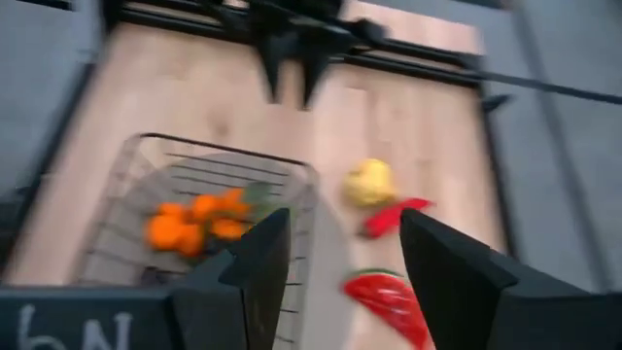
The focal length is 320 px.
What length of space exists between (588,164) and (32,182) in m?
2.513

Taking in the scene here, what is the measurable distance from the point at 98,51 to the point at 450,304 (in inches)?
26.29

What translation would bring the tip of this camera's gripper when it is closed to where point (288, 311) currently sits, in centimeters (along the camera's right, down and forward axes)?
(-3.5, 17.7, 33.1)

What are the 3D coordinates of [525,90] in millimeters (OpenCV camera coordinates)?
(1432, -545, 1997)

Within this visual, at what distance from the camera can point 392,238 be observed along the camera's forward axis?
20.43 inches

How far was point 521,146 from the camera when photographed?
5.886 feet

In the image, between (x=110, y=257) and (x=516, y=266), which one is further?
(x=110, y=257)

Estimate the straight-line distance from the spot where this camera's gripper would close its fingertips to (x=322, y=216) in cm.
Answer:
40.6

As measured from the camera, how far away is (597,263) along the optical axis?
5.158 ft

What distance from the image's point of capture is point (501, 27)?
2227mm

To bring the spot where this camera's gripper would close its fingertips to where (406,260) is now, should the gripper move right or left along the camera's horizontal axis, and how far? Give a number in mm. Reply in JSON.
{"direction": "right", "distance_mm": 21}

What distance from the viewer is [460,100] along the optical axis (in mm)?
678

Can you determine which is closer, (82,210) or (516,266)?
(516,266)

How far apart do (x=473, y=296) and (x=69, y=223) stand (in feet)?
1.736

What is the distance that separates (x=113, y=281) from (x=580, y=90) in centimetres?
279.4

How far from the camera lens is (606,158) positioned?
1891mm

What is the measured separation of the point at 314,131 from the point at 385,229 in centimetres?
21.7

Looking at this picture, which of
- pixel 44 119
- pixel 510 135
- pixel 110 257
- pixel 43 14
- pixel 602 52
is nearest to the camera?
pixel 110 257

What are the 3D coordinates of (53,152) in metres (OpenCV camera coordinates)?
(-0.385, -0.034, 0.470)

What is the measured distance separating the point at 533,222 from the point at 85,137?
1.922 meters

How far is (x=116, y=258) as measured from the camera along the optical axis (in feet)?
1.394

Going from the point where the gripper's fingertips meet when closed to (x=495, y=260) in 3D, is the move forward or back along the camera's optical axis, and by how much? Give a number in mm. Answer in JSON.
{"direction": "back", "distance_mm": 41}

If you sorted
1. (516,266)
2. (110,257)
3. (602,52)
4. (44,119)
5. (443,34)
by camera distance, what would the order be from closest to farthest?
(516,266)
(110,257)
(44,119)
(443,34)
(602,52)

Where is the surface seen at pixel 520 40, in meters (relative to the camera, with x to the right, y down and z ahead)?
(1.553, -0.969, 2.213)

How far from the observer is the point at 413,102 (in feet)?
2.135

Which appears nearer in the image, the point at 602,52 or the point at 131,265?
the point at 131,265

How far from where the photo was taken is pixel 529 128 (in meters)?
1.862
